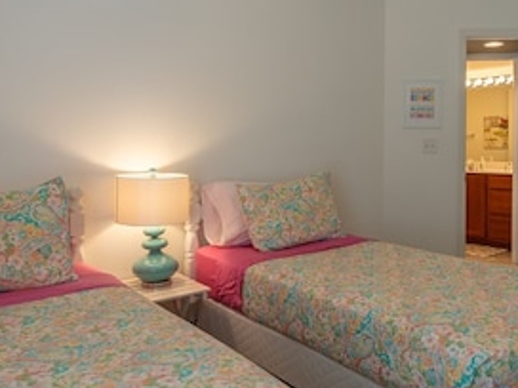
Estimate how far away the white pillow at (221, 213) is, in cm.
289.6
